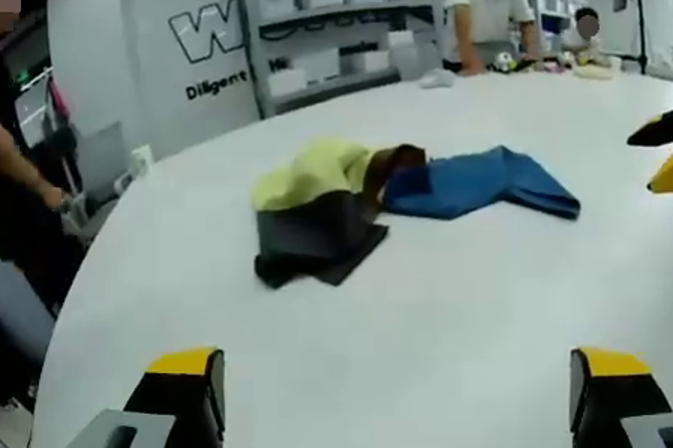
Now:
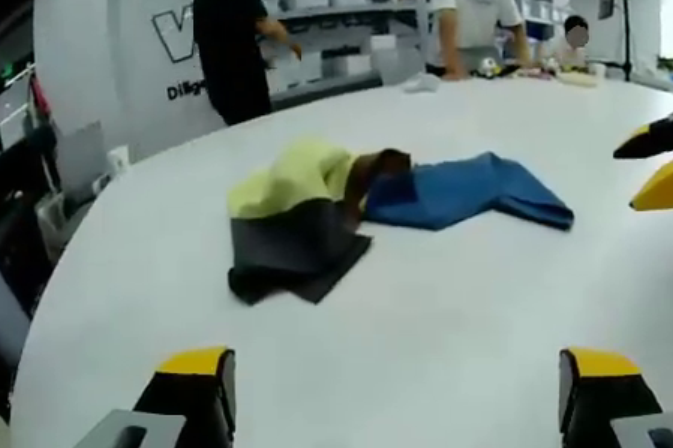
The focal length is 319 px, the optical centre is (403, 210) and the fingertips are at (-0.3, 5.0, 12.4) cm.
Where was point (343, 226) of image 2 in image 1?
[362, 216]
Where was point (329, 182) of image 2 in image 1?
[348, 175]
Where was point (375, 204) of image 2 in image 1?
[392, 196]
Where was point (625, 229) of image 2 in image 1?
[631, 221]
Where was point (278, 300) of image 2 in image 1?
[301, 284]
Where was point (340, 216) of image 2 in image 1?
[359, 207]
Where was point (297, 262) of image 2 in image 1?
[319, 249]
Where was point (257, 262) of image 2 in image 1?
[281, 250]
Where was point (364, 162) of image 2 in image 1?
[382, 157]
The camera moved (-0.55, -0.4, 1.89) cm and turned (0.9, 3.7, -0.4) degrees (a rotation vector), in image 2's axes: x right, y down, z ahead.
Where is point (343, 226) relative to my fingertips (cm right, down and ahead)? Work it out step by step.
In image 1: (362, 216)
Lens distortion: small
Corrected for the turn = (362, 216) rotated by (-0.9, -3.7, 0.4) degrees = (341, 221)
Disparity in y = 221 - 226 = -5 px, too small to triangulate
Depth ≈ 29.5 cm
Right of the camera = (x - centre x) × depth / focal length = (343 - 403) × 29.5 / 319 = -5.5 cm
Down from the camera = (y - centre y) × depth / focal length = (226 - 210) × 29.5 / 319 = 1.5 cm
Offset = (right, down, depth) - fingertips = (-5.5, 1.5, 29.5) - (-0.3, 5.0, 12.4) = (-5.2, -3.5, 17.1) cm
Would closing now pinch that exact spot? no
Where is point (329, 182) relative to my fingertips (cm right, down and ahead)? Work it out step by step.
In image 1: (348, 175)
Lens distortion: small
Corrected for the turn = (348, 175) rotated by (-0.9, -3.7, 0.4) degrees = (327, 179)
Disparity in y = 179 - 182 = -3 px, too small to triangulate
Depth ≈ 30.8 cm
Right of the camera ≈ -7.3 cm
Down from the camera ≈ -2.8 cm
Offset = (right, down, depth) - fingertips = (-7.3, -2.8, 30.8) - (-0.3, 5.0, 12.4) = (-7.0, -7.8, 18.4) cm
Would closing now pinch that exact spot? no
